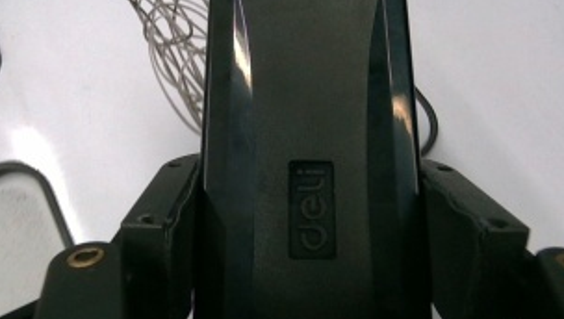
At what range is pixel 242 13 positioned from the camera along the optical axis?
0.280 feet

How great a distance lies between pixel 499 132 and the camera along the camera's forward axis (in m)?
0.184

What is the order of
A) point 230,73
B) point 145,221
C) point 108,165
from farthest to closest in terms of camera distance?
point 108,165 > point 230,73 > point 145,221

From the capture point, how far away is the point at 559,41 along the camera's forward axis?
0.203m

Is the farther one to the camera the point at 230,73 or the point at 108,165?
the point at 108,165

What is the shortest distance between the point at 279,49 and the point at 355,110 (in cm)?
2.0

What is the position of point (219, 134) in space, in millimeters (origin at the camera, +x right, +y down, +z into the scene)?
(-13, -5, 81)

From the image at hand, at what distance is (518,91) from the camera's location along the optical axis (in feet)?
0.630

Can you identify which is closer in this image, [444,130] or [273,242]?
[273,242]

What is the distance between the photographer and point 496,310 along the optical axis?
6.5 centimetres

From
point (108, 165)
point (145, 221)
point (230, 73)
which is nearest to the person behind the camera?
point (145, 221)

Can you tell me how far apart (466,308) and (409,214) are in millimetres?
19

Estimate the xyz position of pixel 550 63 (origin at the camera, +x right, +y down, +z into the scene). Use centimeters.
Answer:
(12.8, -4.6, 19.8)

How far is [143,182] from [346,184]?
112mm

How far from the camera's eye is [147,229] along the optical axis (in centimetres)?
5.9

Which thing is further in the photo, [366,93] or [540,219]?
[540,219]

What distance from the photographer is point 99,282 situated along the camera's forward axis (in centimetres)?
5.1

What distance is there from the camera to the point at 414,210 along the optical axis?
0.257 feet

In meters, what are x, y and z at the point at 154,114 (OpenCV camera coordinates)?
(-0.057, -0.020, 0.176)

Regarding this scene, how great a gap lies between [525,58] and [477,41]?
0.024 m

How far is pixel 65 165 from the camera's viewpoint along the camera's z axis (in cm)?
16.7

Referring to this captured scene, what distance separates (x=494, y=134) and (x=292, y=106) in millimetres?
138
